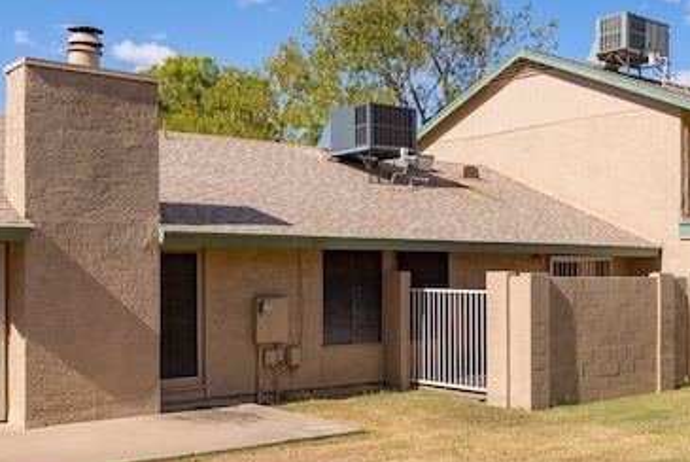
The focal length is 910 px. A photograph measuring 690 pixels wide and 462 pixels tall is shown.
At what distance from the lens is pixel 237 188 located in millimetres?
15794

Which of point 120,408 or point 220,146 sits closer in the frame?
point 120,408

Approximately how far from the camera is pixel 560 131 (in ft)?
68.9

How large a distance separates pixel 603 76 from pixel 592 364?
812 cm

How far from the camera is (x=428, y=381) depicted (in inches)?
584

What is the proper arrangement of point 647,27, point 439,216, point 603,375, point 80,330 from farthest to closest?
point 647,27
point 439,216
point 603,375
point 80,330

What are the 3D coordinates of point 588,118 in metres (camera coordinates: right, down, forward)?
(5.52, -2.55, 20.30)

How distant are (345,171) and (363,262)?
3982 millimetres

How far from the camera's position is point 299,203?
51.4 feet

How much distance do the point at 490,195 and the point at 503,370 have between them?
698 centimetres

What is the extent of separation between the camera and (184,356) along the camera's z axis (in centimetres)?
1329

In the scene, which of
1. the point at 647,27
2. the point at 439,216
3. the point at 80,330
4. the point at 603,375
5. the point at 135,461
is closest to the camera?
the point at 135,461

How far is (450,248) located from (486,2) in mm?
25249

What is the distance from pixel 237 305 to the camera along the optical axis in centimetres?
1370

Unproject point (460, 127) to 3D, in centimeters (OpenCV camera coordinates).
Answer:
(305, -272, 2386)

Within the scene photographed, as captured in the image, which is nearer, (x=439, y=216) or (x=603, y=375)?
(x=603, y=375)

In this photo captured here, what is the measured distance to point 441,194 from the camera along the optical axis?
1874 centimetres

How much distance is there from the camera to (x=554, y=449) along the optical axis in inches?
399

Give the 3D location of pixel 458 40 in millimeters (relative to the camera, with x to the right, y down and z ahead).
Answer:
(4788, -7997, 38174)

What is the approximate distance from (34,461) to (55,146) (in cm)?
410

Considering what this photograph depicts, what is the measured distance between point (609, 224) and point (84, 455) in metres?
13.2

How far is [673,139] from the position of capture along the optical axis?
59.8ft

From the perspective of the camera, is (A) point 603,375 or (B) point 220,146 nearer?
(A) point 603,375
